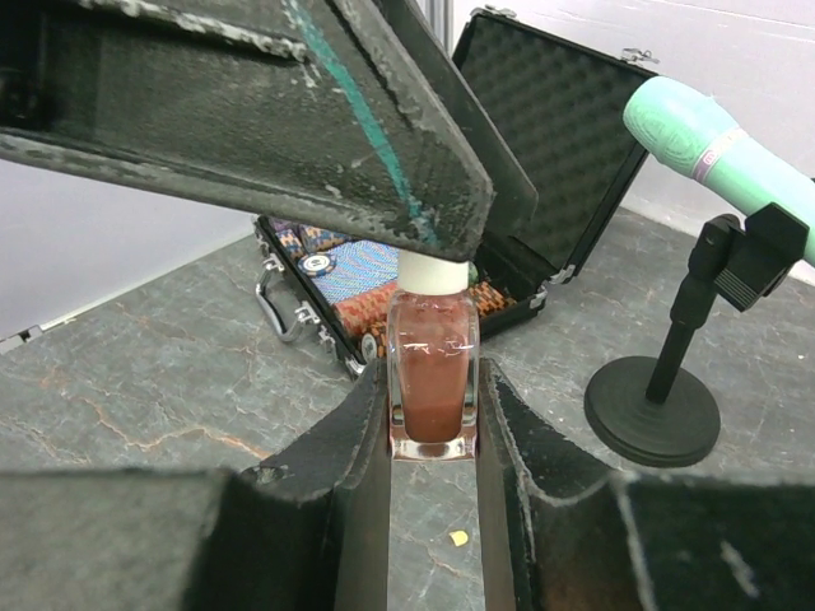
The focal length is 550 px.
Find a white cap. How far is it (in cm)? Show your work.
Position in the image: (428, 276)
Edges: (398, 269), (468, 283)
Size in pixels = √((468 − 398)² + (283 − 269)²) = 71 px
Real size ≈ 1.7 cm
Distance = focal length × real size ÷ size in pixels = 550 × 1.7 ÷ 71 = 13.2 cm
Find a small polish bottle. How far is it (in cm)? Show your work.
Position in the image: (432, 321)
Edges: (387, 355), (478, 355)
Size in pixels = 478 − 387 = 91 px
Real size ≈ 2.0 cm
Distance = focal length × real size ÷ size in pixels = 550 × 2.0 ÷ 91 = 12.1 cm
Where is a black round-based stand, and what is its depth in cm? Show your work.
Position in the image: (661, 433)
Edges: (588, 389), (717, 437)
Size in pixels = √((717 − 588)² + (437 − 389)²) = 138 px
Real size ≈ 10.6 cm
Distance = focal length × real size ÷ size in pixels = 550 × 10.6 ÷ 138 = 42.2 cm
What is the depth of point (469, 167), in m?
0.078
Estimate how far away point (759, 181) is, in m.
0.299
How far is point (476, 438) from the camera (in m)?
0.124
